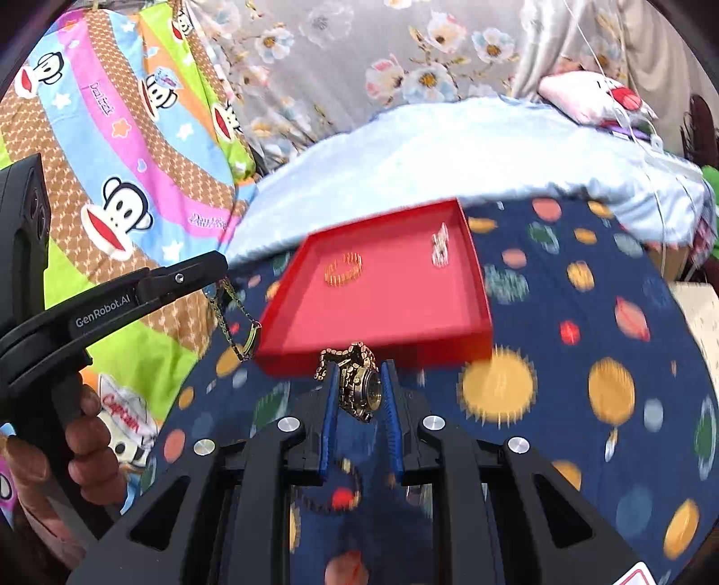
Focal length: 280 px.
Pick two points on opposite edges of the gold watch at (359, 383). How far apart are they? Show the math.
Physical span ≈ 3.8 cm
Edge pixels: (329, 348), (379, 406)
Apparent span = √((379 - 329)² + (406 - 348)²) = 77 px
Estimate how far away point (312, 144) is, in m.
1.116
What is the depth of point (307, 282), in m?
0.416
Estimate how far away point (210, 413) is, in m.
0.300
